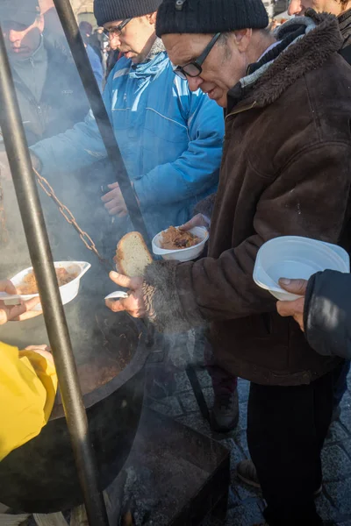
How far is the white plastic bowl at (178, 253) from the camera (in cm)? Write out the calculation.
Edges: (151, 244), (208, 236)
Physical span ≈ 31.2 cm
Apparent span = √((208 - 151)² + (244 - 236)²) = 58 px
Focal length ≈ 430 px
Distance = focal length × physical span / apparent span = 430 × 31.2 / 58 = 231.3 cm
